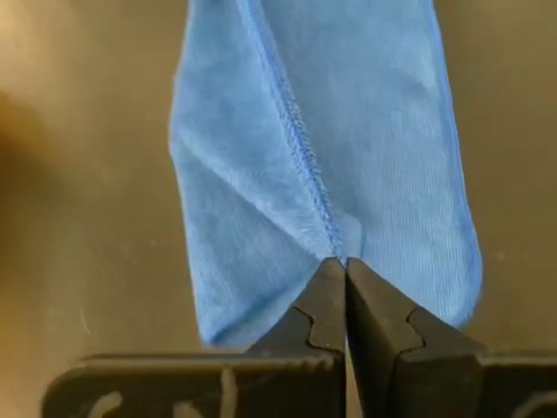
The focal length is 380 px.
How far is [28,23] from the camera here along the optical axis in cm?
32.0

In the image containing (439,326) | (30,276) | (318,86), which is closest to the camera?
(439,326)

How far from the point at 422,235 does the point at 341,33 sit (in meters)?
0.118

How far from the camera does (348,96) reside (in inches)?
7.59

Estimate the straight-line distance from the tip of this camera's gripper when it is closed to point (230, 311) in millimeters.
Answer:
85

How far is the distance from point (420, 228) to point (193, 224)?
0.371 ft

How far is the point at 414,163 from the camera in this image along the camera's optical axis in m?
0.174

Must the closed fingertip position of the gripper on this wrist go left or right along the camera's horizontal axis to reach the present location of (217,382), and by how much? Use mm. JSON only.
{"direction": "left", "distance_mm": 25}

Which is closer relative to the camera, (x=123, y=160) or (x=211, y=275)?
(x=211, y=275)

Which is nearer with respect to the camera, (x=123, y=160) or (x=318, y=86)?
(x=318, y=86)

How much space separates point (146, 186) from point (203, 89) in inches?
2.56

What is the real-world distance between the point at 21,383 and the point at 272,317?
142 millimetres

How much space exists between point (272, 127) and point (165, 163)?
71mm

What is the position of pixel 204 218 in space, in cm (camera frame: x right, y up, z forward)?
(-3.8, -0.5, 19.7)

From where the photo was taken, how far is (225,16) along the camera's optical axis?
0.737 feet

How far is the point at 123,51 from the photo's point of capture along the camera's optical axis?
27.4 centimetres

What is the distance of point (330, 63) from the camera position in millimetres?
200

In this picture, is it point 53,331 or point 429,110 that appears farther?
point 53,331

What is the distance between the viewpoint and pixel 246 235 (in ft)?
0.614

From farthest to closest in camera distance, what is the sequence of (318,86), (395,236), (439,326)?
(318,86) > (395,236) > (439,326)

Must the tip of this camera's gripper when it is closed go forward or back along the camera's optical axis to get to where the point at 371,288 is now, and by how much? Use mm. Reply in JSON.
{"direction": "back", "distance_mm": 25}

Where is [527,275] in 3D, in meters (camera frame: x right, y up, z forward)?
(0.105, -0.028, 0.149)

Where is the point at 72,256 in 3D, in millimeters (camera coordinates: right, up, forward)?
(-118, -27, 225)

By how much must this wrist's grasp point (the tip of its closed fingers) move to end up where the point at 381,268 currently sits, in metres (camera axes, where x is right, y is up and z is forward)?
(0.027, -0.006, 0.056)

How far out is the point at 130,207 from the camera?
224 mm

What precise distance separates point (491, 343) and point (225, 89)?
0.183 metres

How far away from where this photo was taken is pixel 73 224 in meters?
0.233
